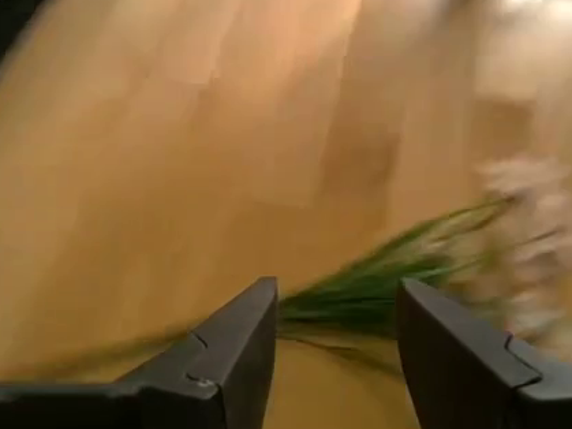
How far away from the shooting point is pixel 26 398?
0.036 m

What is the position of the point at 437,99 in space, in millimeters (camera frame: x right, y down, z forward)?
(110, -83, 316)

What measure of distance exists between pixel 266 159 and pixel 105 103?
0.391 feet

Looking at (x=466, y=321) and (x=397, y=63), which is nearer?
(x=466, y=321)

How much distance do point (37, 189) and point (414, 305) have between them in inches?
10.22

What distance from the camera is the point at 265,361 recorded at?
0.084m

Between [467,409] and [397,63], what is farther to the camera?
[397,63]

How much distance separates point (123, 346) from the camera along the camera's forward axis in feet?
0.768

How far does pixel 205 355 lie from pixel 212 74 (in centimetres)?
28.5

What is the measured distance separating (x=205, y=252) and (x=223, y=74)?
0.450 ft

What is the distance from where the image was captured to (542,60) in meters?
0.336

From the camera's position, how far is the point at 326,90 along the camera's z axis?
1.036 feet

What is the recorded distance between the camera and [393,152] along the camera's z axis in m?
0.294

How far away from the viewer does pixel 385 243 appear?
26.4cm

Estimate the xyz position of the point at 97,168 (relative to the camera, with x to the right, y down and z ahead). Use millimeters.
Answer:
(-118, -29, 282)

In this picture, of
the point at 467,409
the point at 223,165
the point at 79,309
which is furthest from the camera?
the point at 223,165

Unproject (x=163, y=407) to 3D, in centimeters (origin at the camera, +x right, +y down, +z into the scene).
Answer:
(-1.1, 1.7, 3.9)

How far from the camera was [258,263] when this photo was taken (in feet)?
0.842

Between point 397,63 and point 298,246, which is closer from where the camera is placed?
point 298,246

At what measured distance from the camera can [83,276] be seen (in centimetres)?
25.0

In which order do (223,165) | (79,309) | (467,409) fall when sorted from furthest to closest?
(223,165), (79,309), (467,409)

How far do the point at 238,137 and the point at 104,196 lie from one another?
0.092m

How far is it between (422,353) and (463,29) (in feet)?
1.108
